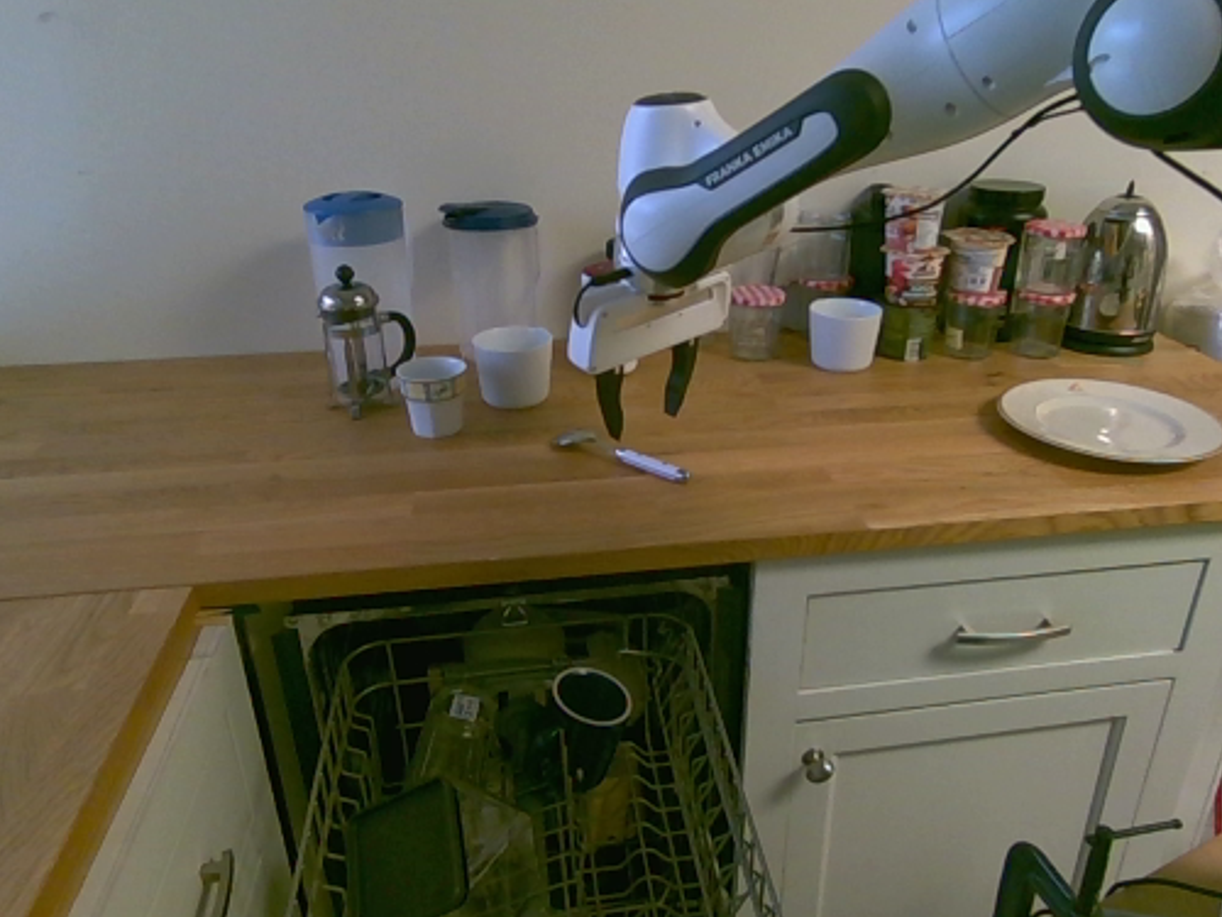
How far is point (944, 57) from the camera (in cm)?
65.7
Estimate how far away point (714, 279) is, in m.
1.006
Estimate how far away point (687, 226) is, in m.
0.778
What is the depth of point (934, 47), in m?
0.659
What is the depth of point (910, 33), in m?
0.670
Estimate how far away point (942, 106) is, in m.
0.674
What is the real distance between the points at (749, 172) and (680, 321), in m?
0.291
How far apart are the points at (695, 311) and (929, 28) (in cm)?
41.2
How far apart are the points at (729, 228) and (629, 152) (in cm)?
17.8
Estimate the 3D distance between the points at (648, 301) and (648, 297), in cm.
0.5
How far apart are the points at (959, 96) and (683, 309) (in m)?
0.396
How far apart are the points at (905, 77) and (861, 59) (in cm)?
3.5
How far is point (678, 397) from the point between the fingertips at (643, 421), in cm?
4.7
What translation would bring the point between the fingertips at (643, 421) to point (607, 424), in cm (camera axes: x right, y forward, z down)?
-3.9, -3.2, 0.4
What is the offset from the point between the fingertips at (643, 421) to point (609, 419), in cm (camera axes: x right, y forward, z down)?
-3.7, -4.1, -0.1
